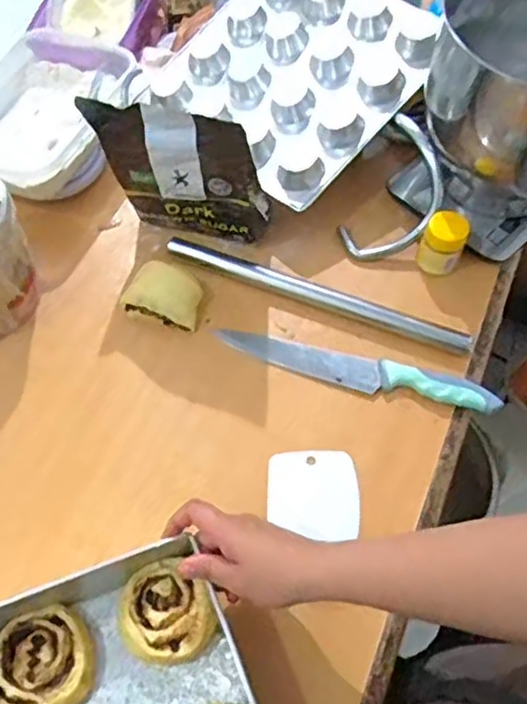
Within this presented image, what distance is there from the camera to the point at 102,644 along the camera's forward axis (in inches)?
21.95

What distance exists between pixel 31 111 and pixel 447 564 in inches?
29.80

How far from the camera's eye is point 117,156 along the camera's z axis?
2.175 ft

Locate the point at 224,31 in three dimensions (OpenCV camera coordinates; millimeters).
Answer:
(-50, -413, 842)

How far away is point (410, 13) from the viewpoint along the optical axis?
2.654 feet

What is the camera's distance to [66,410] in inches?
25.79

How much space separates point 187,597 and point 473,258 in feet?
1.585

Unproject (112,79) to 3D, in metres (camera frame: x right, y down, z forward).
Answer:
(-0.190, -0.343, 0.817)

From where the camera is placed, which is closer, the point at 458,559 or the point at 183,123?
the point at 458,559

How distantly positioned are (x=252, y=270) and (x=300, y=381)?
13.9 centimetres

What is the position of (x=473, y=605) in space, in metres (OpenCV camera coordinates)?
(0.127, 0.154, 0.408)

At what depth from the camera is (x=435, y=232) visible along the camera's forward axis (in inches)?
28.07

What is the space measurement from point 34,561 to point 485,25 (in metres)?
0.717

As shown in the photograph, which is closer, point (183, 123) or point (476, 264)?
point (183, 123)

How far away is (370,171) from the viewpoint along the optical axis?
2.717 ft

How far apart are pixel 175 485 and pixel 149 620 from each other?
0.132 meters

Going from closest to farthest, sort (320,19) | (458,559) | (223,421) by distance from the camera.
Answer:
(458,559), (223,421), (320,19)

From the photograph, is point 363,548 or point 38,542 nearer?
point 363,548

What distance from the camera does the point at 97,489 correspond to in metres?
0.625

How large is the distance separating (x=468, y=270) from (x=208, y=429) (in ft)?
1.136

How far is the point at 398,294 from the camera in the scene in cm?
75.8

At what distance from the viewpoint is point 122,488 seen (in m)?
0.628

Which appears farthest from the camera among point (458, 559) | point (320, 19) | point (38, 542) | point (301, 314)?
point (320, 19)
